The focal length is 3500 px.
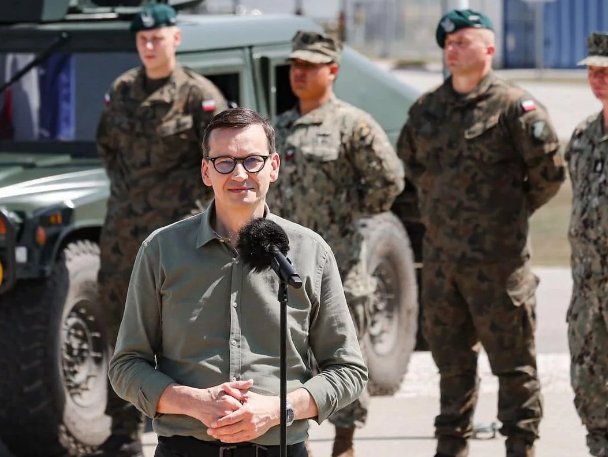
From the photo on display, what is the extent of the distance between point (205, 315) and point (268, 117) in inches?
373

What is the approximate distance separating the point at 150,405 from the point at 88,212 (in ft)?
25.3

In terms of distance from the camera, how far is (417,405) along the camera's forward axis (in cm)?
1778

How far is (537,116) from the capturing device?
1318cm

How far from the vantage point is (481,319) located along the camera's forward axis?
13396 millimetres

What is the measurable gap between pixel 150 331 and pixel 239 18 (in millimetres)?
9691

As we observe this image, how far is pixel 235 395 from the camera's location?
7.14 metres

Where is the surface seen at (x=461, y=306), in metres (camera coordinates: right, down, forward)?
(0.61, 0.30, 13.57)

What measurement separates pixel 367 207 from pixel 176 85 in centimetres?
98

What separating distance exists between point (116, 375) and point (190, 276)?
0.27 meters

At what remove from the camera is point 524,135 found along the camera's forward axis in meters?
13.2

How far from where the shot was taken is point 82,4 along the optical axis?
17.2 meters

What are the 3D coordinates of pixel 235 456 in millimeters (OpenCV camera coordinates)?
(-143, 478, 7369)

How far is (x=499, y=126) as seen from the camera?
43.5ft

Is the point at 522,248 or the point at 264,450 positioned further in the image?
the point at 522,248

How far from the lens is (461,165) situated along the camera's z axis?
43.9ft

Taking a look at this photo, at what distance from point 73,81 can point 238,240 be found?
29.0 feet

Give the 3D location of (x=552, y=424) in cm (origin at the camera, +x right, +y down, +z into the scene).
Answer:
(117, 92, 1647)

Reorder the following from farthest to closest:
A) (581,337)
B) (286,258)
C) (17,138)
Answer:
1. (17,138)
2. (581,337)
3. (286,258)

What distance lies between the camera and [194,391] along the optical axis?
285 inches

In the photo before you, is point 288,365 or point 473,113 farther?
point 473,113

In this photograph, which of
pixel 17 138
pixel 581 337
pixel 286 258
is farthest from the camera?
pixel 17 138
